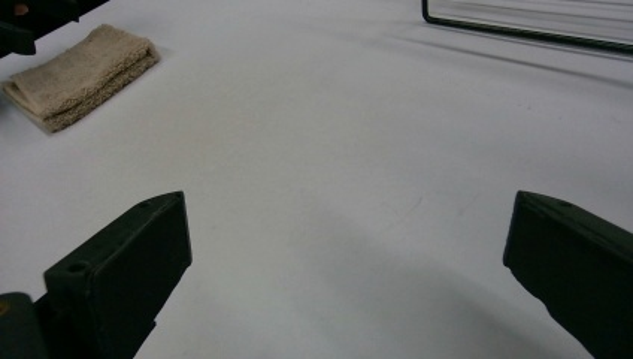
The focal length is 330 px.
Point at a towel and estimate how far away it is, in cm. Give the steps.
Position in the image: (79, 74)
Endpoints: (24, 110), (149, 39)
Size in pixels = √((149 − 24)² + (110 − 39)²) = 144 px
Physical size ≈ 13.0 cm
Depth = focal length × physical size ÷ size in pixels = 330 × 13.0 ÷ 144 = 29.8 cm
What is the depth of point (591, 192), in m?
0.14
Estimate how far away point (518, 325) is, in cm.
11.3
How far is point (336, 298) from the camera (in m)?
0.14
